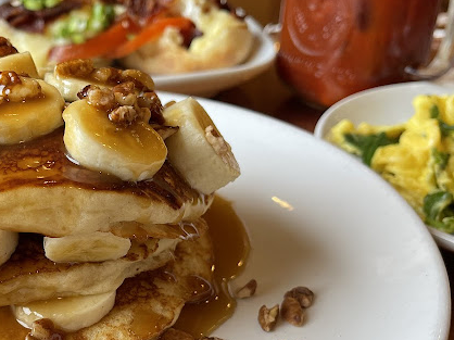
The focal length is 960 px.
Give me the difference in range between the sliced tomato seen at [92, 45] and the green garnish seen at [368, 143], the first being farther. 10.6 centimetres
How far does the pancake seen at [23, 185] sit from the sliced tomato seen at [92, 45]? 24.3 centimetres
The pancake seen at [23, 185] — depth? 29.0 centimetres
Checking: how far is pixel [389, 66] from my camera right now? 46.5 centimetres
